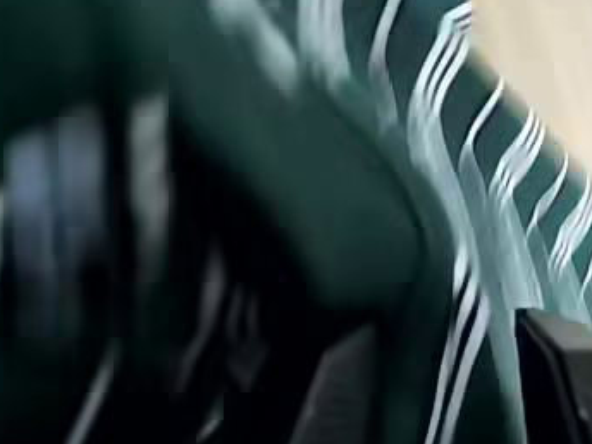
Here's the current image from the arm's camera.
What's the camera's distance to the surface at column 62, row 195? Approx. 85 millimetres
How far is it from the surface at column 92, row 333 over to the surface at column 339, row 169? Approx. 58 millimetres
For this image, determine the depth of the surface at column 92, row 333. Approx. 78 millimetres
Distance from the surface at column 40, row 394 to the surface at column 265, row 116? Approx. 62 millimetres
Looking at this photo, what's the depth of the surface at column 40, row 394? Approx. 73 millimetres
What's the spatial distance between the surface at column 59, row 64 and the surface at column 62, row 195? Approx. 32 millimetres
